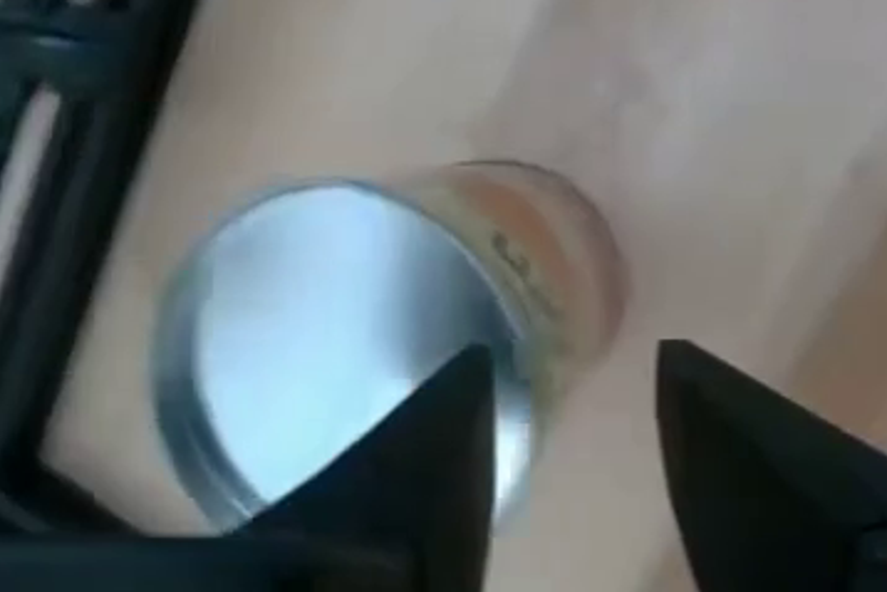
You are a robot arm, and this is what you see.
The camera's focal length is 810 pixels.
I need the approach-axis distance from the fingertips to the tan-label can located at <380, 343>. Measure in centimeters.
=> 1.4
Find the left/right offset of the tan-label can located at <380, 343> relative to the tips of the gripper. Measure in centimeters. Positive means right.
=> -2.8
